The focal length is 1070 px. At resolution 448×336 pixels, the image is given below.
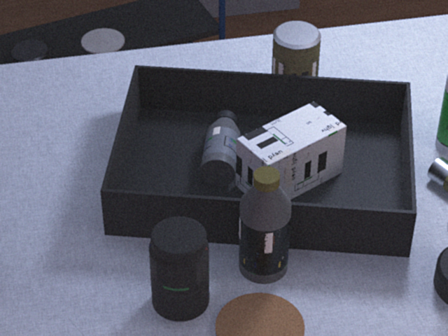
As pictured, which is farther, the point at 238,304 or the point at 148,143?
the point at 148,143

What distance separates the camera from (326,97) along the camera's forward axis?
148.6cm

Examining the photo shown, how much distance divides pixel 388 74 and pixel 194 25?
3.282 ft

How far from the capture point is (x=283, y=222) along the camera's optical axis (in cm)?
122.6

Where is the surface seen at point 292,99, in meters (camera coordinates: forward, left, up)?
(1.494, -0.095, 0.096)

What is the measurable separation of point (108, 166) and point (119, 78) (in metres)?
0.292

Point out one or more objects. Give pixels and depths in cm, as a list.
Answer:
- jar [179, 269]: 117.3 cm
- box [294, 150]: 133.9 cm

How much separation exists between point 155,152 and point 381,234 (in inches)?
13.53

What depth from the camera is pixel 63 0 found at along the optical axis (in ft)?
10.196

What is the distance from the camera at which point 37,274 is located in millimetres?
1294

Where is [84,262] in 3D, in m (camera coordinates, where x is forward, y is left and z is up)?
(1.308, 0.171, -0.116)

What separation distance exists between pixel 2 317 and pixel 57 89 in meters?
0.437

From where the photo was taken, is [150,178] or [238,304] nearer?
[238,304]

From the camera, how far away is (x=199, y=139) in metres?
1.480

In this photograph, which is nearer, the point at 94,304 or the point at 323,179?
the point at 94,304

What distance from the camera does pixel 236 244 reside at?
1.332m

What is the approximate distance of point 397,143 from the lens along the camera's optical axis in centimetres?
147.5

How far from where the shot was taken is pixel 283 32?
1.466 meters
